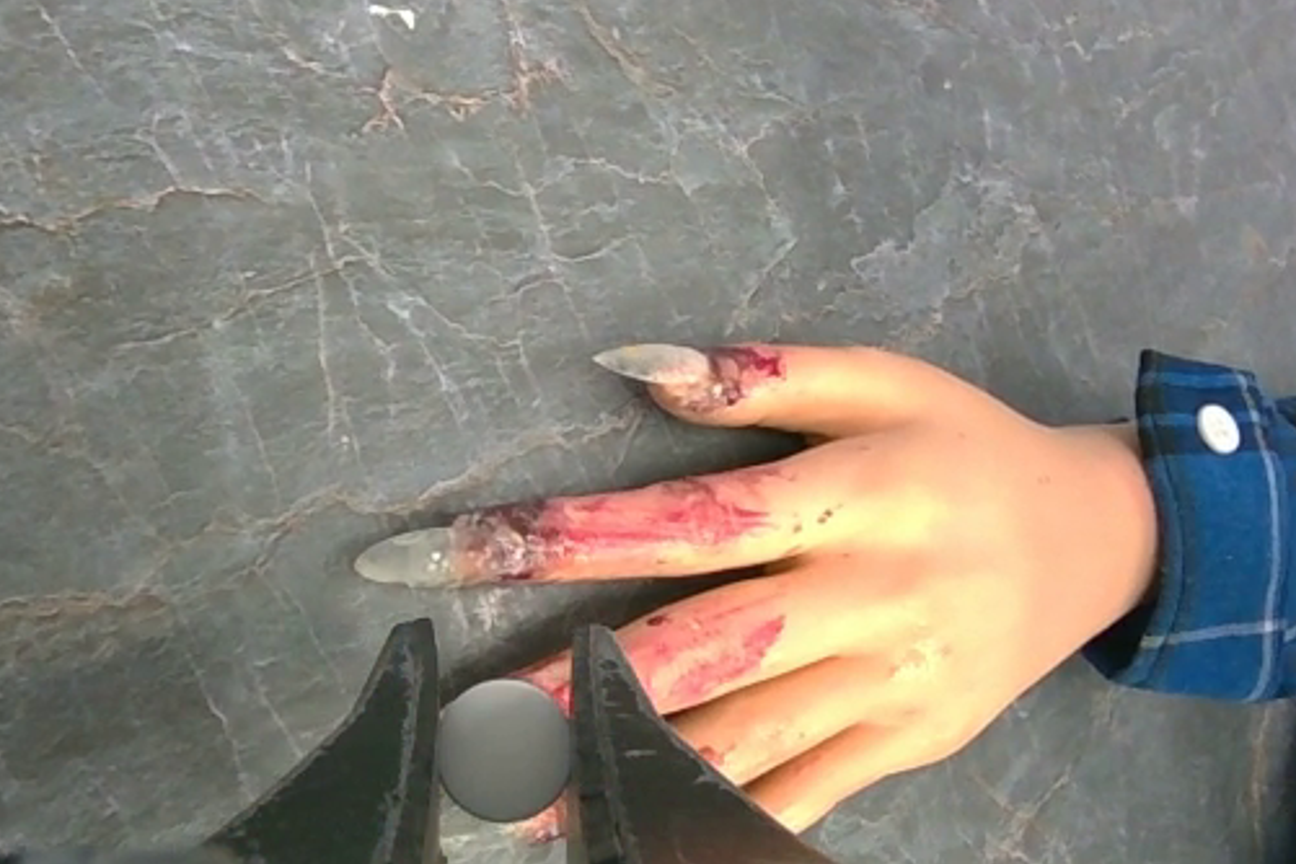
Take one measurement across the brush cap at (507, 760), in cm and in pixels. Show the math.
Real size ≈ 1.6 cm
Edge pixels: (507, 679), (507, 823)
Apparent size = 823 − 679 = 144 px
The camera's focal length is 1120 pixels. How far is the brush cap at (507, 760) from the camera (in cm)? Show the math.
Distance = focal length × real size ÷ apparent size = 1120 × 1.6 ÷ 144 = 12.4 cm
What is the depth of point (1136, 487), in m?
0.25
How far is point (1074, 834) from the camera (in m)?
0.30
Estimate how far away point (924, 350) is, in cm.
28.5
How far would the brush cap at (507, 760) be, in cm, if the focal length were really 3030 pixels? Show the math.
Distance = focal length × real size ÷ apparent size = 3030 × 1.6 ÷ 144 = 33.7 cm
